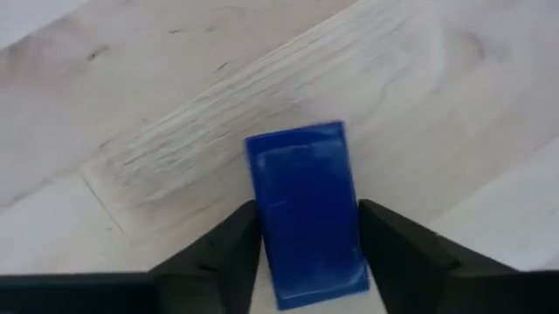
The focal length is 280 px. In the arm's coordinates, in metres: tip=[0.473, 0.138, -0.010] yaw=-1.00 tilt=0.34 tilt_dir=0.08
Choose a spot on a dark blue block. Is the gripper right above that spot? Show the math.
Dark blue block: pixel (301, 175)
Going straight down, the gripper lands at: (307, 209)
Offset right in the picture ≈ -0.007 m
Offset up in the picture ≈ 0.015 m
Picture right, in the arm's axes = (cos(yaw), sin(yaw)) = (cos(-1.00), sin(-1.00)) = (0.540, -0.841)
Picture up, in the arm's axes = (-sin(yaw), cos(yaw)) = (0.841, 0.540)
Move = offset right × picture right + offset up × picture up = -0.007 × (0.540, -0.841) + 0.015 × (0.841, 0.540) = (0.009, 0.014) m
New position = tip + move = (0.473, 0.138) + (0.009, 0.014) = (0.482, 0.152) m
Length of the move = √(0.009² + 0.014²) = 0.017 m
Lined up (within 0.02 m)? 0.017 < 0.02, so yes
